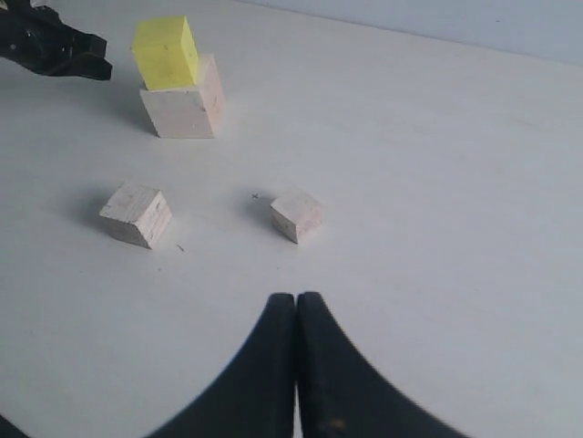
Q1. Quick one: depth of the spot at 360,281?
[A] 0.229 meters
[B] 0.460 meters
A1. [B] 0.460 meters

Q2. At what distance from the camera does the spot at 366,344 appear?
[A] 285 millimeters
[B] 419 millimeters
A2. [B] 419 millimeters

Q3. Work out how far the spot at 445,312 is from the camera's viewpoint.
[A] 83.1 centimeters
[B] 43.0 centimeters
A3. [B] 43.0 centimeters

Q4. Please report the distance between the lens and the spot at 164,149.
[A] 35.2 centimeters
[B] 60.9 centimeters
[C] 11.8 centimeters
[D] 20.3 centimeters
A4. [B] 60.9 centimeters

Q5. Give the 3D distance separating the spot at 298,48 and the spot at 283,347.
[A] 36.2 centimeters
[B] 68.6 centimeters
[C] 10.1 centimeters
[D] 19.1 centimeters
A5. [B] 68.6 centimeters

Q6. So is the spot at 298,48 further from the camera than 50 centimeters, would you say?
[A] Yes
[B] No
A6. [A] Yes

